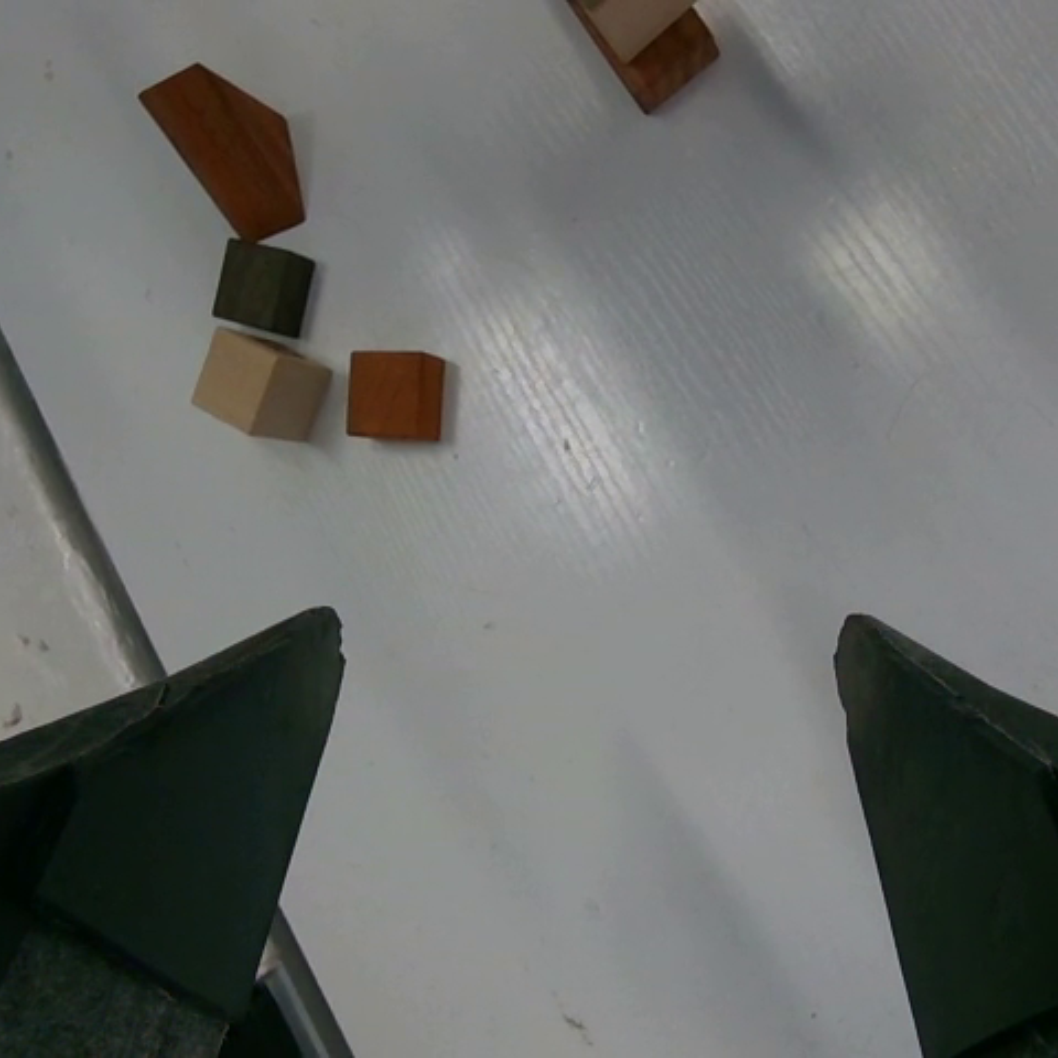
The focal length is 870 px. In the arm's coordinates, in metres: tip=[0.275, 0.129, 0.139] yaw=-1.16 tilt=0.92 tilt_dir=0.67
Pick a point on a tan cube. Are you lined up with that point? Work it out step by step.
Tan cube: pixel (258, 386)
Spot straight below the gripper: (738, 585)
Offset right in the image: about -0.159 m
Offset up in the image: about 0.066 m
Image right, in the arm's axes = (cos(yaw), sin(yaw)) = (cos(-1.16), sin(-1.16)) = (0.399, -0.917)
Image up, in the arm's axes = (-sin(yaw), cos(yaw)) = (0.917, 0.399)
Move = offset right * image right + offset up * image up = -0.159 * (0.399, -0.917) + 0.066 * (0.917, 0.399) = (-0.003, 0.172) m
New position = tip + move = (0.275, 0.129) + (-0.003, 0.172) = (0.272, 0.301) m
Length of the move = sqrt((-0.003)^2 + 0.172^2) = 0.172 m
Lined up (within 0.02 m)? 0.172 >= 0.02, so no
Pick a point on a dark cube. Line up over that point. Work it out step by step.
Dark cube: pixel (263, 287)
Spot straight below the gripper: (738, 585)
Offset right in the image: about -0.171 m
Offset up in the image: about 0.105 m
Image right, in the arm's axes = (cos(yaw), sin(yaw)) = (cos(-1.16), sin(-1.16)) = (0.399, -0.917)
Image up, in the arm's axes = (-sin(yaw), cos(yaw)) = (0.917, 0.399)
Move = offset right * image right + offset up * image up = -0.171 * (0.399, -0.917) + 0.105 * (0.917, 0.399) = (0.028, 0.199) m
New position = tip + move = (0.275, 0.129) + (0.028, 0.199) = (0.303, 0.328) m
Length of the move = sqrt(0.028^2 + 0.199^2) = 0.201 m
Already lined up (within 0.02 m)? 0.201 >= 0.02, so no
